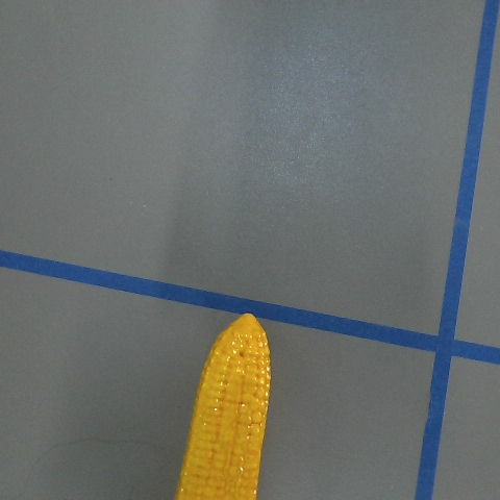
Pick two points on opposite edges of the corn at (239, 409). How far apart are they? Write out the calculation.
Physical size ≈ 3.7 cm
Edge pixels: (196, 404), (265, 413)
Apparent size = √((265 - 196)² + (413 - 404)²) = 70 px
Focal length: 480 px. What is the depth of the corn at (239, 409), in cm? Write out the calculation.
Depth = focal length · physical size / apparent size = 480 · 3.7 / 70 = 25.4 cm
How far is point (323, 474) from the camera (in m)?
0.283
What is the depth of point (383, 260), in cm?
30.1
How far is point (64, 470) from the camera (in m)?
0.280
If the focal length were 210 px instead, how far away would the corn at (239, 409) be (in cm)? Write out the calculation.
Depth = focal length · physical size / apparent size = 210 · 3.7 / 70 = 11.1 cm
